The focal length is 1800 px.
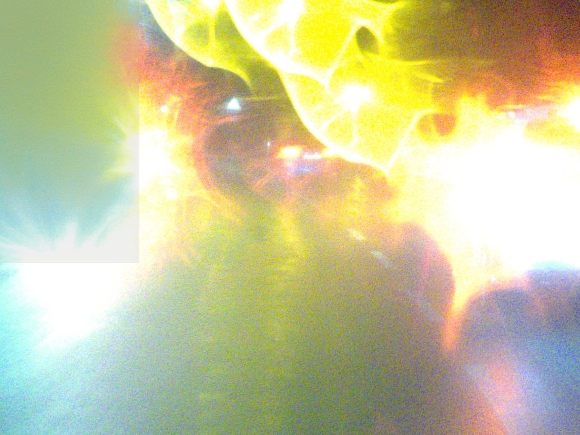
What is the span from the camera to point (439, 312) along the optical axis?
53.4 feet

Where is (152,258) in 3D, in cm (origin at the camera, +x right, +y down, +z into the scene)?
(-415, 123, 5468)

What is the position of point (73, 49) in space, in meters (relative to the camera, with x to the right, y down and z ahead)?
(-6.49, -5.00, 54.33)

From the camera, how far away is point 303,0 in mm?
64006

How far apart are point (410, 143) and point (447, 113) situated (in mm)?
383

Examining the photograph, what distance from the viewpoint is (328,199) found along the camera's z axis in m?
49.9

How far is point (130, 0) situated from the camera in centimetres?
5435

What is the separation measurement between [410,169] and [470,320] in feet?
4.26

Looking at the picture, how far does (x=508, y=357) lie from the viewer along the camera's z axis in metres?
14.3

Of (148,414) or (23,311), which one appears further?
(23,311)

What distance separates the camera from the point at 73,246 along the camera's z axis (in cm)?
5449

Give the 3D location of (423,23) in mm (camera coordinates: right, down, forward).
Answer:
(5381, -7787, 72663)

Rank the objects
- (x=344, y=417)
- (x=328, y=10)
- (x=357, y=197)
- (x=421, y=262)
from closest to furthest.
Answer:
(x=344, y=417), (x=421, y=262), (x=357, y=197), (x=328, y=10)

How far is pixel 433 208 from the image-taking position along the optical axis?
14.4 m

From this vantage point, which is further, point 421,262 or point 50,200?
point 50,200

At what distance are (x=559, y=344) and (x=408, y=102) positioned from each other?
2.28 m

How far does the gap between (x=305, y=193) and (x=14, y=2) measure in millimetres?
11042

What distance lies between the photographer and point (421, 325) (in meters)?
14.4

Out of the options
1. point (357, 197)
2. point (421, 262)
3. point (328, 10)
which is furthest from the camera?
point (328, 10)

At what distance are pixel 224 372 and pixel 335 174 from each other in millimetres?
38228

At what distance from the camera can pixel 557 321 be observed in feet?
46.9

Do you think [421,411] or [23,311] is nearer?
[421,411]

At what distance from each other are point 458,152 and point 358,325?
1.72m
